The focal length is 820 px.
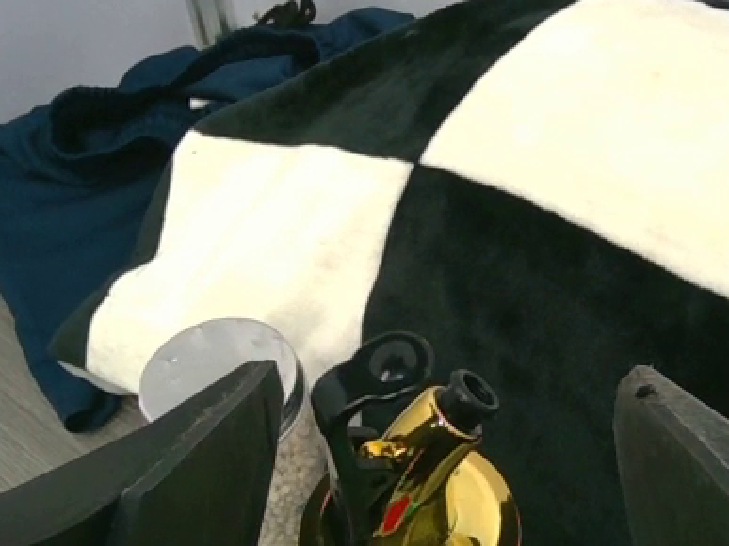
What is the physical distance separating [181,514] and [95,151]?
0.548 meters

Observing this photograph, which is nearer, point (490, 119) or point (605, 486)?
point (605, 486)

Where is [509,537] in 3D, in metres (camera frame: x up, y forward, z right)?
(-0.040, 0.122, 0.022)

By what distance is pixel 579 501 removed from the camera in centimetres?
28.0

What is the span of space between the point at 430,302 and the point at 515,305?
36 mm

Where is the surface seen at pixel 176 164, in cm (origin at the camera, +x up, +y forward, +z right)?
(5.3, 41.5, -9.1)

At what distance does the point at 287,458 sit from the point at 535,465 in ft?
0.300

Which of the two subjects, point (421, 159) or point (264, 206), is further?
point (264, 206)

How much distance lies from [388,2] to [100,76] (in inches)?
10.44

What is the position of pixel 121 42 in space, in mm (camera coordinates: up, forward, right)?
(199, 732, -207)

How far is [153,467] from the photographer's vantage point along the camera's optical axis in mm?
97

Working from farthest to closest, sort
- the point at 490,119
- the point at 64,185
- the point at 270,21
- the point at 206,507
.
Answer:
the point at 270,21
the point at 64,185
the point at 490,119
the point at 206,507

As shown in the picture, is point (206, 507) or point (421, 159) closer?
point (206, 507)

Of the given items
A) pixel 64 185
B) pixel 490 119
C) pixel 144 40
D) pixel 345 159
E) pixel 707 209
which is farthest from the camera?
pixel 144 40

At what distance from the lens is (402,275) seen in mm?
317

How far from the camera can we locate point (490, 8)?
1.180 ft

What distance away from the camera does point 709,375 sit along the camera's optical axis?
24.9 cm

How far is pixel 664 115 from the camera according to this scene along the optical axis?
28.5cm

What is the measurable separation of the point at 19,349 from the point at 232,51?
0.246 metres

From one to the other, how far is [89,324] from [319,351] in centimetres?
13.4

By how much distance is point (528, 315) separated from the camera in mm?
284

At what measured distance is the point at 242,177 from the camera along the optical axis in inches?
15.04

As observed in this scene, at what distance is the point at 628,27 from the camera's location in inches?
12.93
